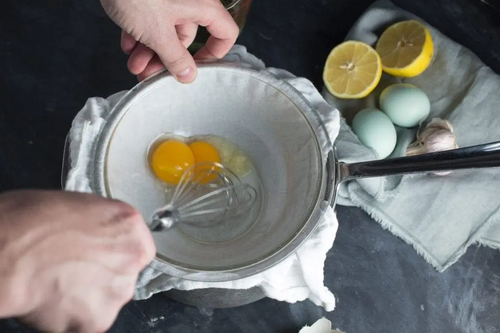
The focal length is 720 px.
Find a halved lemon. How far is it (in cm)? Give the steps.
Position in the image: (352, 70)
Endpoints: (329, 91), (374, 49)
Span in the image = √((374 - 329)² + (91 - 49)²) = 62 px
Real span ≈ 6.7 cm
Distance from the camera = focal length × real span / span in the image = 720 × 6.7 / 62 = 77.8 cm
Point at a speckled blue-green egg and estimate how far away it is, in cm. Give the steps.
Position in the image: (405, 104)
Endpoints: (380, 95), (428, 113)
Span in the image = √((428 - 380)² + (113 - 95)²) = 51 px
Real span ≈ 5.6 cm
Distance from the camera = focal length × real span / span in the image = 720 × 5.6 / 51 = 79.1 cm
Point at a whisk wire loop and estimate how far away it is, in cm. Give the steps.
Position in the image: (205, 198)
Endpoints: (153, 215), (248, 184)
Span in the image = √((248 - 153)² + (215 - 184)²) = 100 px
Real span ≈ 9.5 cm
Distance from the camera = focal length × real span / span in the image = 720 × 9.5 / 100 = 68.4 cm
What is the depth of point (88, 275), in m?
0.478
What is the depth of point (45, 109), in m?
0.797
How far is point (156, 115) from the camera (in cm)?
66.7
